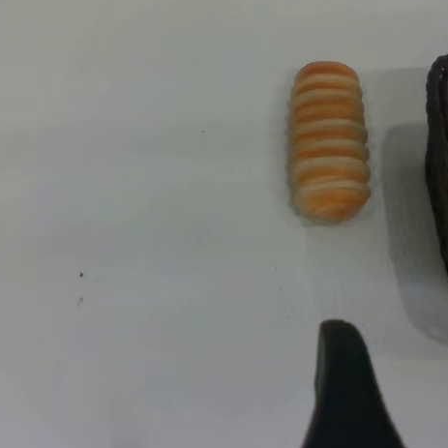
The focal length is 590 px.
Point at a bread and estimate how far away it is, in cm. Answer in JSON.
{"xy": [329, 155], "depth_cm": 47.5}
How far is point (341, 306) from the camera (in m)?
0.462
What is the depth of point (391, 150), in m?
0.522
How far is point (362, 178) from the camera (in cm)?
47.4
